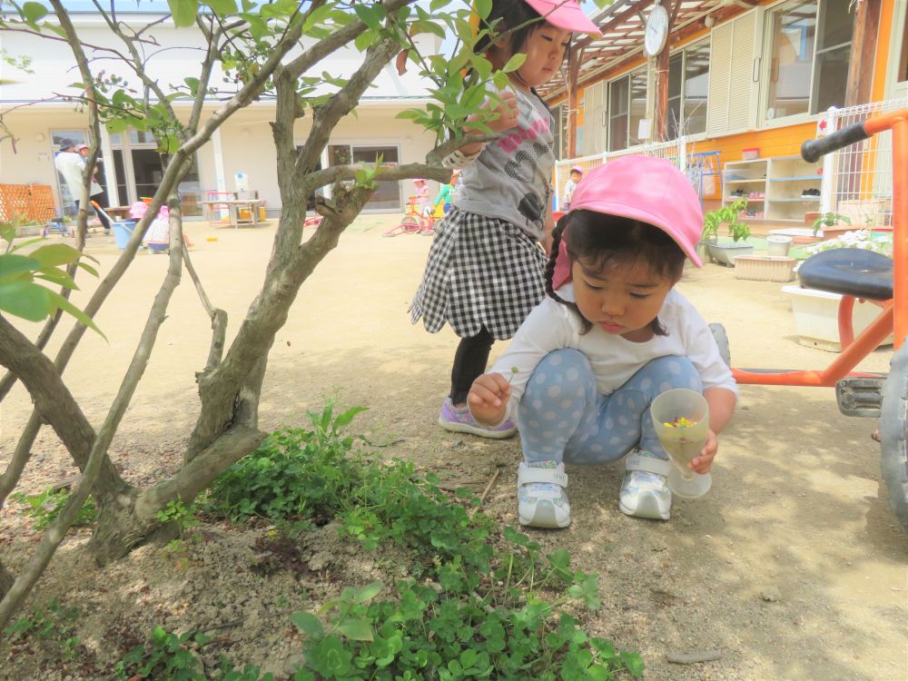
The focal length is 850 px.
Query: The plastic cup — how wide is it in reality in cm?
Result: 7 centimetres
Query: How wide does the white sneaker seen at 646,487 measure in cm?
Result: 7 centimetres
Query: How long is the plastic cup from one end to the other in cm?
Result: 15 centimetres
